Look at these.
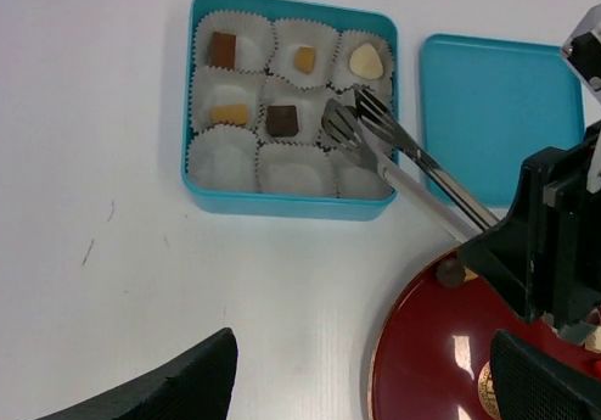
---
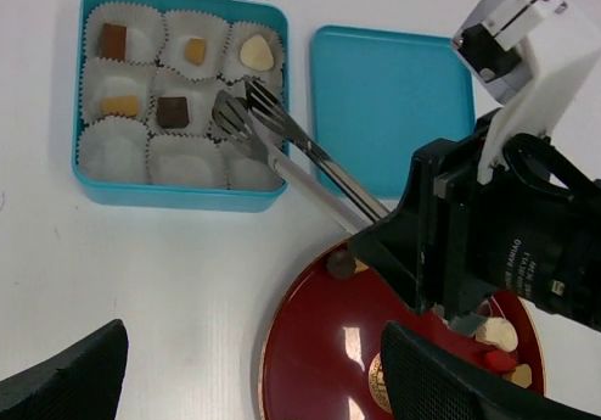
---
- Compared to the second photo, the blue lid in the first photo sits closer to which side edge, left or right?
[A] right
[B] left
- A
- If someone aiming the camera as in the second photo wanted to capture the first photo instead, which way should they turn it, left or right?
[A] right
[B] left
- B
